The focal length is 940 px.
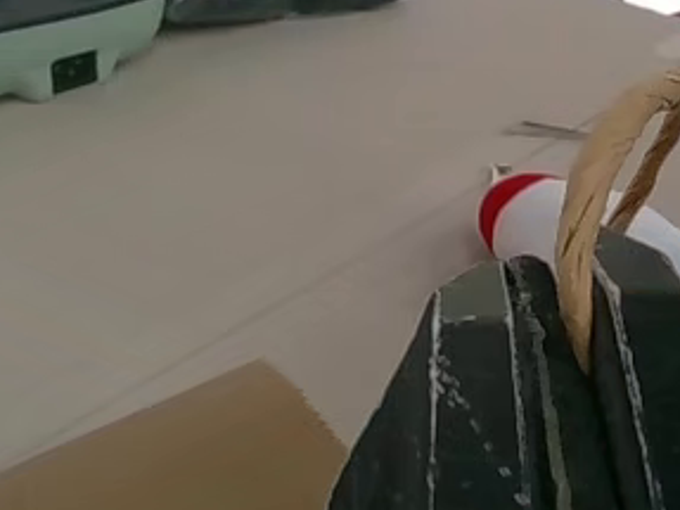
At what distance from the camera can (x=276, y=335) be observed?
0.365 meters

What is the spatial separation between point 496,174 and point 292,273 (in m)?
0.134

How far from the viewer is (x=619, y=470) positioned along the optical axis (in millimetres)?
60

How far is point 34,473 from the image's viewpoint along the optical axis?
0.301 meters

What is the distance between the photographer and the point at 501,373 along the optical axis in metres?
0.067

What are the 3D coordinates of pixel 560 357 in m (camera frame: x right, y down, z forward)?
(0.017, 0.008, 0.070)

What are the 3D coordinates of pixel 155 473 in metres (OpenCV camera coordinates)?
(-0.057, 0.067, 0.301)

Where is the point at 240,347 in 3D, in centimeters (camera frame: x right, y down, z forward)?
(-3.7, 3.4, 35.9)

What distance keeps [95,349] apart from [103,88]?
0.789 feet

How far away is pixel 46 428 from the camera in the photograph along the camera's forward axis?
1.046 ft

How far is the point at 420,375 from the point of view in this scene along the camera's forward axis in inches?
2.68

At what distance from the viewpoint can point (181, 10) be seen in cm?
61.5

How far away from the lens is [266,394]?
335 mm

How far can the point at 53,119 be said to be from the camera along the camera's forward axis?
0.515 meters
